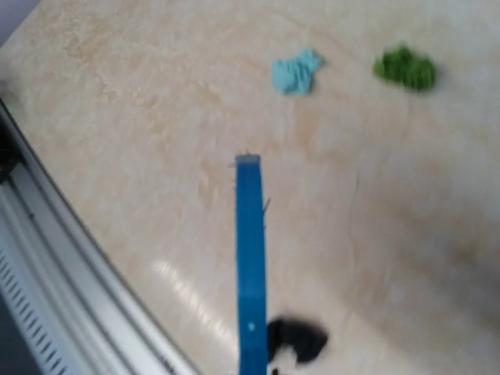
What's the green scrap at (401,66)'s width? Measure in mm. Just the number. 28
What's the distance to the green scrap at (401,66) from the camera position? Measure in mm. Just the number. 303
